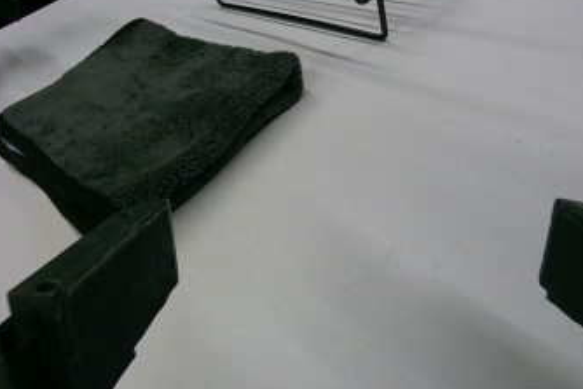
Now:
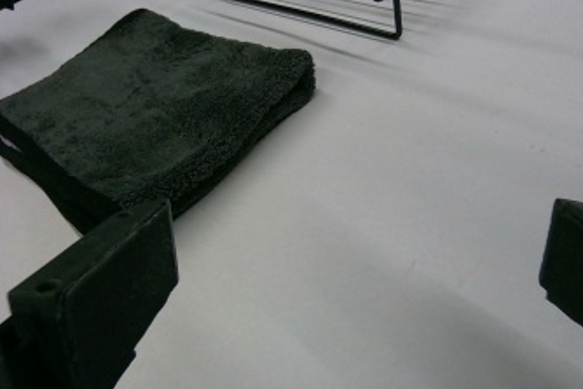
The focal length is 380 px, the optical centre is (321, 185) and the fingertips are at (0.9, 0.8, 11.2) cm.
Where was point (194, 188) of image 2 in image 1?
[184, 185]
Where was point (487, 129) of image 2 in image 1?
[469, 124]
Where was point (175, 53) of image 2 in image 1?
[171, 59]
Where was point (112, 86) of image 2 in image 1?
[110, 91]
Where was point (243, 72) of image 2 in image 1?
[234, 75]
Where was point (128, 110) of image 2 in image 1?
[124, 114]
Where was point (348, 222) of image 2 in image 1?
[331, 214]
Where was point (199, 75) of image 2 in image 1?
[192, 79]
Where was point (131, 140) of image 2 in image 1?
[126, 141]
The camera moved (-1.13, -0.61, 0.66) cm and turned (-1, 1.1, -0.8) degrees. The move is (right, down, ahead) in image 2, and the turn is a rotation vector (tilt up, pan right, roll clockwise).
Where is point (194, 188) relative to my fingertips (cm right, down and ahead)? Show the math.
Match in image 1: (184, 185)
Lens distortion: small
Corrected for the turn = (184, 185) rotated by (1, -1.1, 0.8) degrees = (176, 176)
Parallax in x = 176 - 194 = -18 px
Pixels from centre = 176 - 321 = -145 px
Depth = (focal length * move right - pixels from centre * move ahead) / parallax = (380 * (-1.13) - (-145) * 0.66) / (-18) = (-429.4 - (-95.7)) / (-18) = -333.7 / (-18) = 18.5 cm
Right of the camera = (x - centre x) * depth / focal length = (194 - 321) * 18.5 / 380 = -6.2 cm
Down from the camera = (y - centre y) * depth / focal length = (188 - 185) * 18.5 / 380 = 0.1 cm
Offset = (right, down, depth) - fingertips = (-6.2, 0.1, 18.5) - (0.9, 0.8, 11.2) = (-7.1, -0.7, 7.3) cm
Between the fingers? no
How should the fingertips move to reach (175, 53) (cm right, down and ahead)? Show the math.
Match in image 1: (171, 59)
Lens distortion: small
Corrected for the turn = (171, 59) rotated by (1, -1.1, 0.8) degrees = (163, 48)
Parallax in x = 163 - 175 = -12 px
Pixels from centre = 163 - 321 = -158 px
Depth = (focal length * move right - pixels from centre * move ahead) / parallax = (380 * (-1.13) - (-158) * 0.66) / (-12) = (-429.4 - (-104.28)) / (-12) = -325.12 / (-12) = 27.1 cm
Right of the camera = (x - centre x) * depth / focal length = (175 - 321) * 27.1 / 380 = -10.4 cm
Down from the camera = (y - centre y) * depth / focal length = (53 - 185) * 27.1 / 380 = -9.4 cm
Offset = (right, down, depth) - fingertips = (-10.4, -9.4, 27.1) - (0.9, 0.8, 11.2) = (-11.3, -10.2, 15.9) cm
Between the fingers? no
